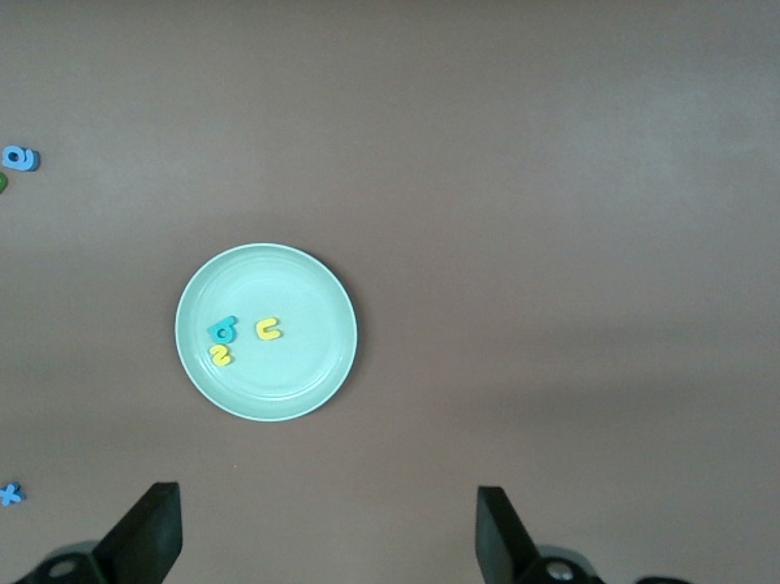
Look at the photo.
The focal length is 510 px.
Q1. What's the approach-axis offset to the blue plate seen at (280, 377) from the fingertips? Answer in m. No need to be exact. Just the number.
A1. 0.41

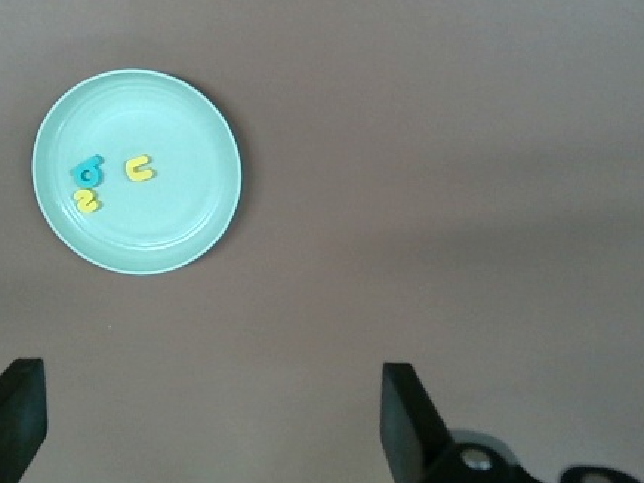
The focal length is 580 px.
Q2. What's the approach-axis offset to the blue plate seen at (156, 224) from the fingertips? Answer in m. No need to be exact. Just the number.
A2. 0.41

